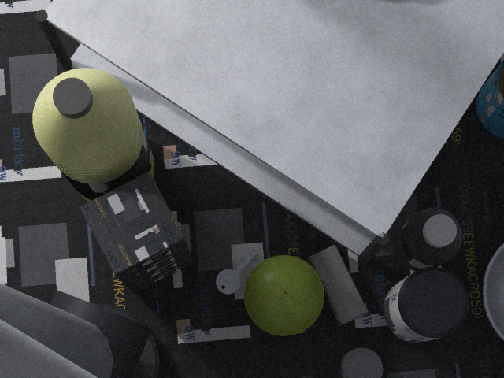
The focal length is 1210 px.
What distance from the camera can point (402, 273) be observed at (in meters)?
1.248

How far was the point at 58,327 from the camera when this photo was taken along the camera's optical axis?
871 mm

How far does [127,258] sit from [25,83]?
0.320 m

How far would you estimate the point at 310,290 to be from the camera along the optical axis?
117.7 centimetres

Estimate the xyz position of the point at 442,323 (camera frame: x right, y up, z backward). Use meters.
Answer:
(0.176, -0.124, -1.118)

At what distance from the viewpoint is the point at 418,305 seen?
1121mm

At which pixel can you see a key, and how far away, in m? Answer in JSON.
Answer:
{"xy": [232, 276], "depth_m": 1.242}

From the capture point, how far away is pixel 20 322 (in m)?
0.774

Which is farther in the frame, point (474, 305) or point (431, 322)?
point (474, 305)

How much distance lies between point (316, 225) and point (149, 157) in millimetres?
189

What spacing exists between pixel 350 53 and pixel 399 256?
241 mm

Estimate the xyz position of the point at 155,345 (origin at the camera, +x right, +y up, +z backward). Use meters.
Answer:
(-0.096, -0.155, -1.202)

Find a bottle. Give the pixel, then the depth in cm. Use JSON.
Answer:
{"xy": [91, 131], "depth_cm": 99.2}

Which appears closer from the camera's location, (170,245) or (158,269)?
(170,245)

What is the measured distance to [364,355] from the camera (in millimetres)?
1205

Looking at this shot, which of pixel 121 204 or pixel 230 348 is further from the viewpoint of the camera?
pixel 230 348

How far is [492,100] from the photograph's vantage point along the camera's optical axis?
47.20 inches

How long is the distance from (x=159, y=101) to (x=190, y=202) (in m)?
0.111

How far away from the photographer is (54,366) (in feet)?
1.715
